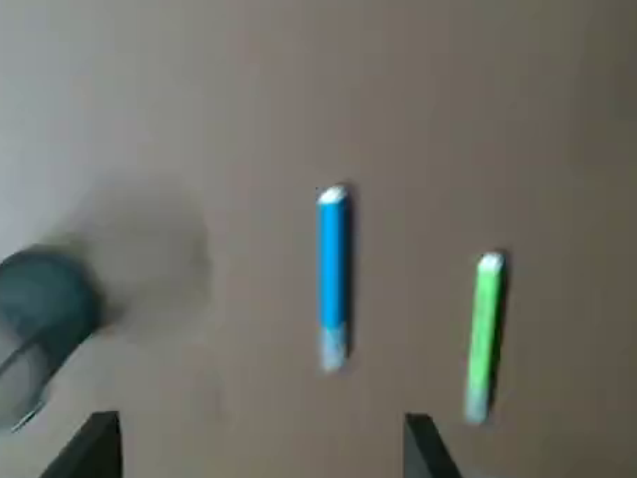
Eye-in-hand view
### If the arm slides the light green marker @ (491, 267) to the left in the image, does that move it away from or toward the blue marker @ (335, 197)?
Toward

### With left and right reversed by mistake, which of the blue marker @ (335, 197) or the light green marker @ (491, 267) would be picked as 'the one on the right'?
The blue marker

